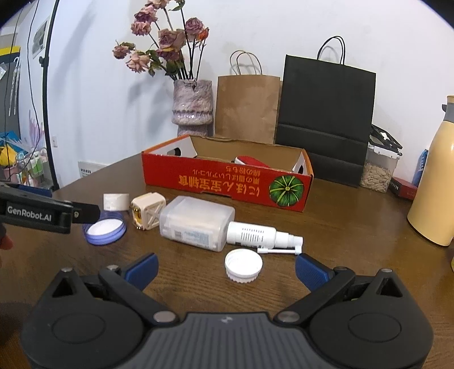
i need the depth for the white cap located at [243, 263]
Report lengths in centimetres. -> 22.0 cm.
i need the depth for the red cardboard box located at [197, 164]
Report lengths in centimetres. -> 36.7 cm.
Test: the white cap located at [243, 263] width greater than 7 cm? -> No.
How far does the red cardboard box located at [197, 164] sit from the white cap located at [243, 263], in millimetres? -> 211 mm.
